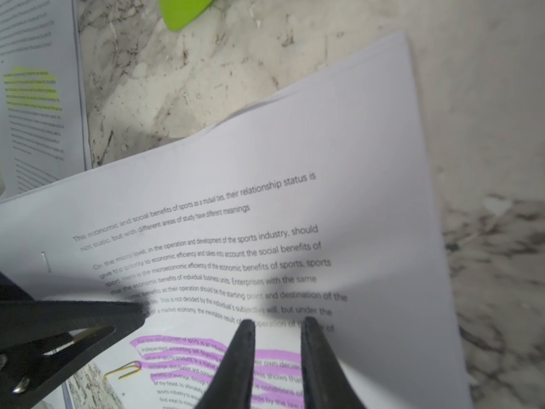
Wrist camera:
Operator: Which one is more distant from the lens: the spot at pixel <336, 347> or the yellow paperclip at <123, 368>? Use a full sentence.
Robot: Measured from the camera, the farther of the spot at pixel <336, 347> and the yellow paperclip at <123, 368> is the yellow paperclip at <123, 368>.
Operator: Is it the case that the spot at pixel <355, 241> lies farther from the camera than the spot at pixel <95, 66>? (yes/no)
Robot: no
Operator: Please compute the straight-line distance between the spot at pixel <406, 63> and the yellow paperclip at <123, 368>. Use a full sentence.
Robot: The distance separating the spot at pixel <406, 63> and the yellow paperclip at <123, 368> is roughly 256 mm.
